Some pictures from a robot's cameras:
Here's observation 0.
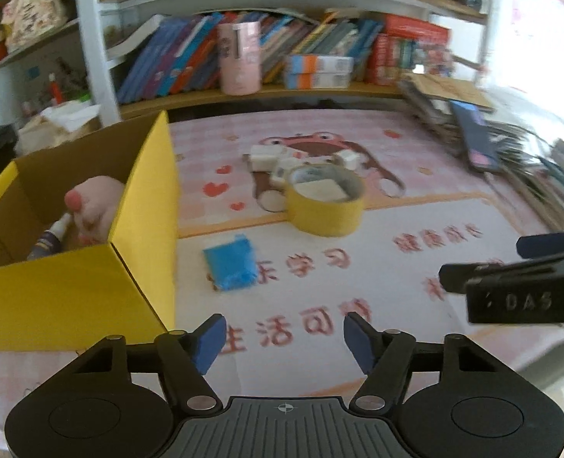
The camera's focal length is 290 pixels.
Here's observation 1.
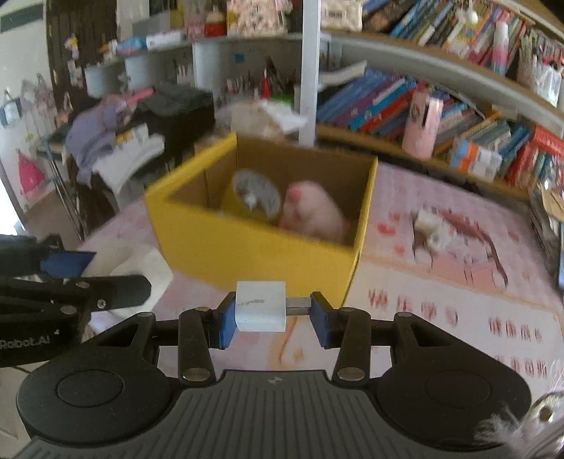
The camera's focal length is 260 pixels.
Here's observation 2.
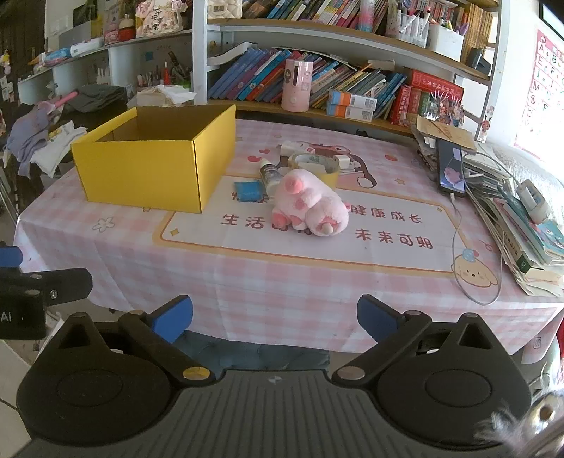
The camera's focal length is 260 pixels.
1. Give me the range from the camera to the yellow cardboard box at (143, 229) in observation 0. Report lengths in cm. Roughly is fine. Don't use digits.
Nineteen centimetres.
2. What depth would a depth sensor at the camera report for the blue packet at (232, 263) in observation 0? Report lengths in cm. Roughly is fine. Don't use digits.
Twenty-seven centimetres.
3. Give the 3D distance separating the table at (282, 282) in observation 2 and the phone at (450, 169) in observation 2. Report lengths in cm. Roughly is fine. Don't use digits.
Fifty centimetres.
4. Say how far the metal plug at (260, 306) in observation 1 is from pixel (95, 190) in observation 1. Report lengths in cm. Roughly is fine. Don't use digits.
Ninety centimetres.
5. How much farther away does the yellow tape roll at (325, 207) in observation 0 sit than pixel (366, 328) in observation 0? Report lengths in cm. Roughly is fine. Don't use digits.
Eighteen centimetres.
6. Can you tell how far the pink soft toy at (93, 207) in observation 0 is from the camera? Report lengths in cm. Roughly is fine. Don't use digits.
Twenty-four centimetres.
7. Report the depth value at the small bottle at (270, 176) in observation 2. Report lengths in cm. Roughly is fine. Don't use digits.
Forty-three centimetres.
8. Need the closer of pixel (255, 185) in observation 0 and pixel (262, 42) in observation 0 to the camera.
Pixel (255, 185) in observation 0.
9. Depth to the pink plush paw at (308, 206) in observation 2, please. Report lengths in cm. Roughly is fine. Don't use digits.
Thirty-three centimetres.
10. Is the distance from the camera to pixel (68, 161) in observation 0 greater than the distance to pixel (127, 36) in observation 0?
No.
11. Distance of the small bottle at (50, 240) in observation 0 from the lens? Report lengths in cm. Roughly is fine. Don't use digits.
Twenty-six centimetres.
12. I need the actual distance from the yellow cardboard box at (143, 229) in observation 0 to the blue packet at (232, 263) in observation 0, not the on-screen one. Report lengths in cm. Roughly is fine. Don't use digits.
Ten centimetres.
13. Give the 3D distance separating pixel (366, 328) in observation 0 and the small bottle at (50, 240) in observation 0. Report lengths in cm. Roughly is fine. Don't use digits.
Thirty-five centimetres.
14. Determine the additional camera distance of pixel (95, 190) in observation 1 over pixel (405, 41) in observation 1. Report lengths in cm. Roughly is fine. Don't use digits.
Thirty-one centimetres.
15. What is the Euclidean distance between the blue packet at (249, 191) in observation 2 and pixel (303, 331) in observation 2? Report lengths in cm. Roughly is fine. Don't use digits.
Twenty-four centimetres.
